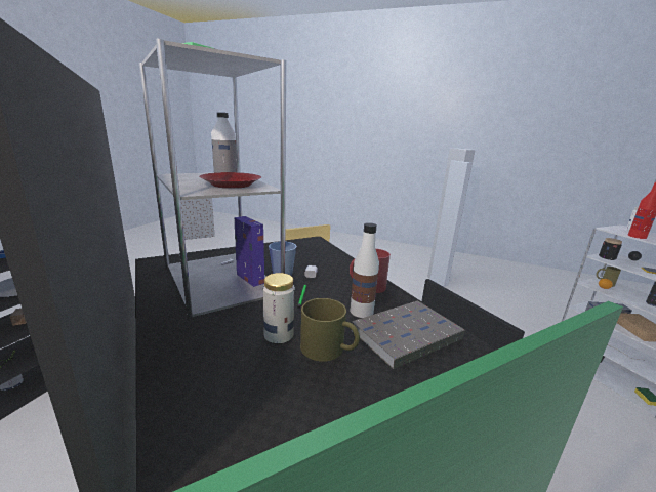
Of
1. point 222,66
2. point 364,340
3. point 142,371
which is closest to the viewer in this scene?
point 142,371

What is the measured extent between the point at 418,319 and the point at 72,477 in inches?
58.18

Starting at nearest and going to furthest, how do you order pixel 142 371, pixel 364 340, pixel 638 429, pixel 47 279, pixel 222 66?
1. pixel 47 279
2. pixel 142 371
3. pixel 364 340
4. pixel 222 66
5. pixel 638 429

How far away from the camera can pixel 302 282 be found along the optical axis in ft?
3.173

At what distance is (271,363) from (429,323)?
14.53 inches

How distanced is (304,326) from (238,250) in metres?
0.394

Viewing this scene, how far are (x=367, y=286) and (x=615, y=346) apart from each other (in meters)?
2.047

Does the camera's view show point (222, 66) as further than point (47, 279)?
Yes

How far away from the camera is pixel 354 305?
31.64 inches

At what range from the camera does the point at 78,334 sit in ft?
1.051

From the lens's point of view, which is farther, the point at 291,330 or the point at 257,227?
the point at 257,227

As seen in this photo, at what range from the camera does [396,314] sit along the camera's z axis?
78.0 cm

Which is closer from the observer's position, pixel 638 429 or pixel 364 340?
pixel 364 340

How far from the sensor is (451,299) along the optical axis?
217.6 centimetres

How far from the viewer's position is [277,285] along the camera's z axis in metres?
0.639

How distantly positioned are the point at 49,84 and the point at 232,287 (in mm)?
624

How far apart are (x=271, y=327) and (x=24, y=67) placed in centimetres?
52.9

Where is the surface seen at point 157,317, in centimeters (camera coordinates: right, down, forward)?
(-39.9, 16.7, 75.9)

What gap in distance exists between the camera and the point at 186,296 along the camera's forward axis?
739 millimetres

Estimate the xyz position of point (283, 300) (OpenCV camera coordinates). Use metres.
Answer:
(-0.089, 0.110, 0.650)

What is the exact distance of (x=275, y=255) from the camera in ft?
3.101

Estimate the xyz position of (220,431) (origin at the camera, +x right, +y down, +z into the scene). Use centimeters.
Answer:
(-16.1, 27.9, 48.9)

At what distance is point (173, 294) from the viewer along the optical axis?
0.861 metres
